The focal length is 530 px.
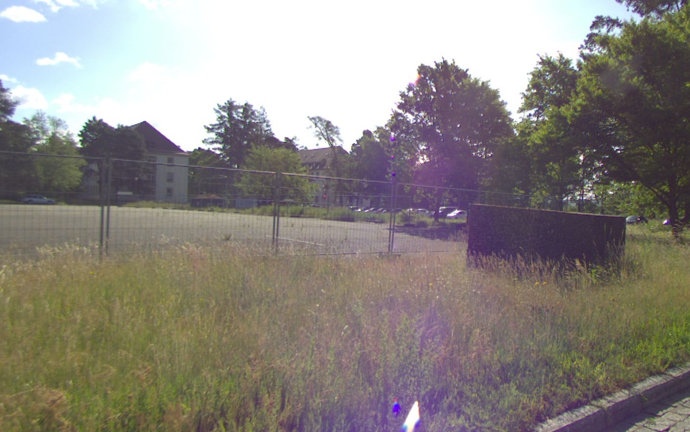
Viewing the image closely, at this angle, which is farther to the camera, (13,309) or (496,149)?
(496,149)

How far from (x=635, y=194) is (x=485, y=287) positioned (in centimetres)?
2766

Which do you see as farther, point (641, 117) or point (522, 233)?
point (641, 117)

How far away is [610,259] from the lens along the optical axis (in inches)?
330

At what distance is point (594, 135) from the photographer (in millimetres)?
23419

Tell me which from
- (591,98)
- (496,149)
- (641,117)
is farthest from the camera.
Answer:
(496,149)

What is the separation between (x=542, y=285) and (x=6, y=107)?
93158 millimetres

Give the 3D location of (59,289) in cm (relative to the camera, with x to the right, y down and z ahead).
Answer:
(-305, 76, 597)

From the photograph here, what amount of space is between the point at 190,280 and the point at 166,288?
1.10 ft

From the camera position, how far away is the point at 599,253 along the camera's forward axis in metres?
8.07

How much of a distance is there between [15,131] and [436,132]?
7456cm

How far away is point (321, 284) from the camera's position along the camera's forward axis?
21.3ft

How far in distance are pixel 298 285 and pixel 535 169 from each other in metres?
27.3

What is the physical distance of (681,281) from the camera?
24.1ft

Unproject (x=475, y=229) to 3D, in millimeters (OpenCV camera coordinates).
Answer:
(2260, 227, 8893)

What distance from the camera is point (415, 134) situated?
39.5m

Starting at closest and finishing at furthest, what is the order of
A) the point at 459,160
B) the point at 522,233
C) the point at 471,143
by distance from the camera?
the point at 522,233
the point at 459,160
the point at 471,143

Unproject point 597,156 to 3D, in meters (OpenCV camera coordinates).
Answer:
(12.18, -2.75, 24.35)

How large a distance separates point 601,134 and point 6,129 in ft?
267

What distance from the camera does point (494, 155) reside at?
1309 inches

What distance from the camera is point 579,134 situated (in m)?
25.6

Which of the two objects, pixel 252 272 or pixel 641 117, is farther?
pixel 641 117

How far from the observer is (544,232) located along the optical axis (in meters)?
8.13
